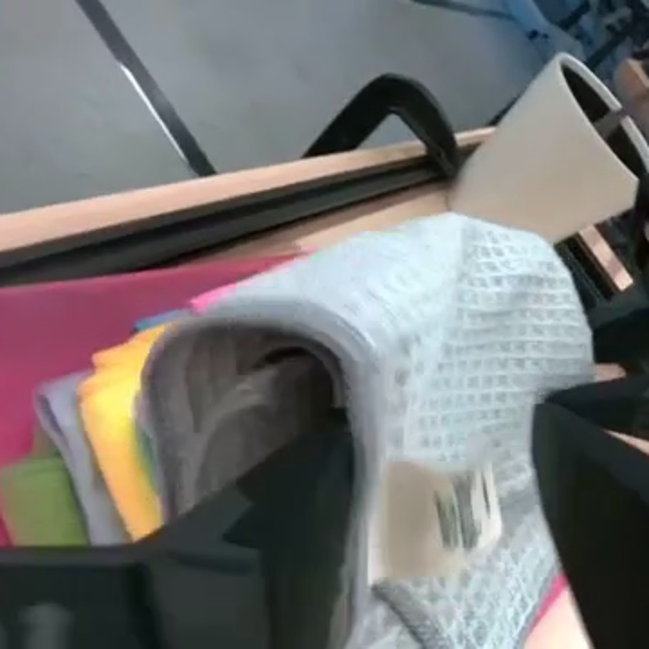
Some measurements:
Is the stacked microfiber towels at (103, 442) left or right of the robot hand? -> left
Tell me the along-axis distance from the gripper's tips to the stacked microfiber towels at (103, 442). [cm] -> 7.1
